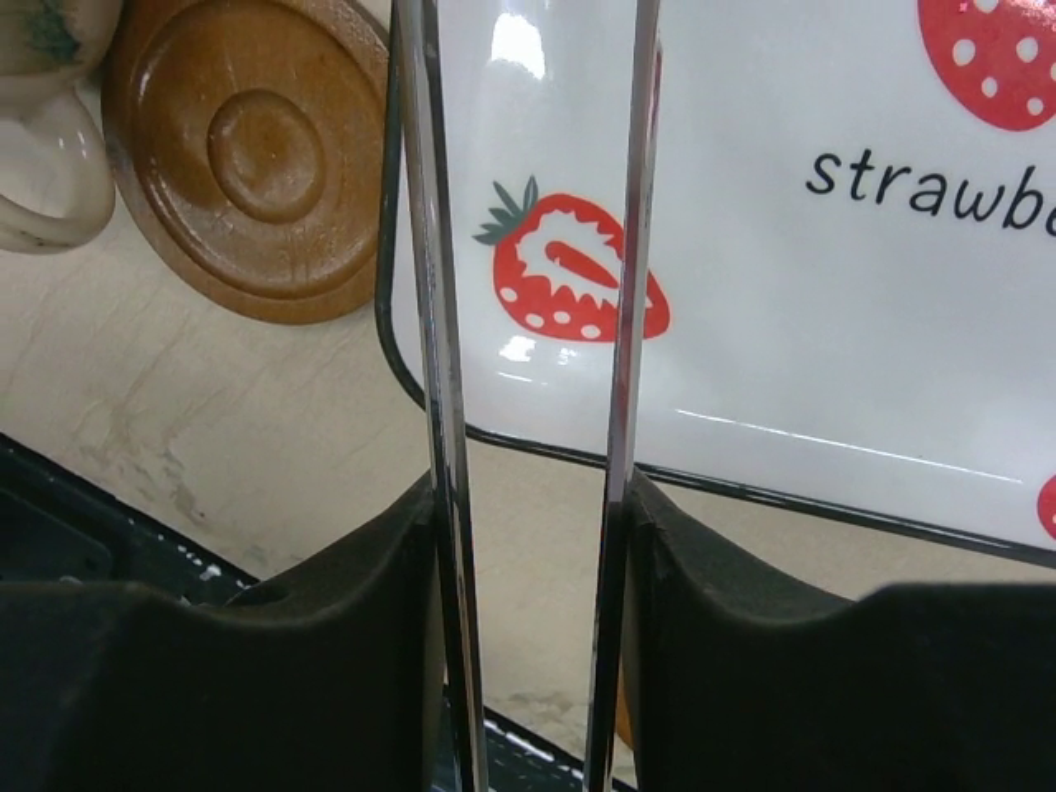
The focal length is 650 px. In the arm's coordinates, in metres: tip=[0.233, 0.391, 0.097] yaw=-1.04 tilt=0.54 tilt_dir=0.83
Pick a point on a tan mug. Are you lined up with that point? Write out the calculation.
Tan mug: pixel (53, 40)
Where the gripper would land: (576, 367)
Error right in the image ≈ -0.131 m
Error up in the image ≈ 0.097 m
Image right, in the arm's axes = (cos(yaw), sin(yaw)) = (cos(-1.04), sin(-1.04)) = (0.506, -0.862)
Image up, in the arm's axes = (-sin(yaw), cos(yaw)) = (0.862, 0.506)
Move = error right × image right + error up × image up = -0.131 × (0.506, -0.862) + 0.097 × (0.862, 0.506) = (0.017, 0.162) m
Target = tip + move = (0.233, 0.391) + (0.017, 0.162) = (0.250, 0.553) m
Distance to move = √(0.017² + 0.162²) = 0.163 m
Lined up (within 0.02 m)? 0.163 ≥ 0.02, so no
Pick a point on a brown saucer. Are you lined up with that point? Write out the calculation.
Brown saucer: pixel (243, 106)
Where the gripper would land: (576, 367)
Error right in the image ≈ -0.106 m
Error up in the image ≈ 0.083 m
Image right, in the arm's axes = (cos(yaw), sin(yaw)) = (cos(-1.04), sin(-1.04)) = (0.506, -0.862)
Image up, in the arm's axes = (-sin(yaw), cos(yaw)) = (0.862, 0.506)
Move = error right × image right + error up × image up = -0.106 × (0.506, -0.862) + 0.083 × (0.862, 0.506) = (0.018, 0.133) m
Target = tip + move = (0.233, 0.391) + (0.018, 0.133) = (0.251, 0.524) m
Distance to move = √(0.018² + 0.133²) = 0.134 m
Lined up (within 0.02 m)? 0.134 ≥ 0.02, so no
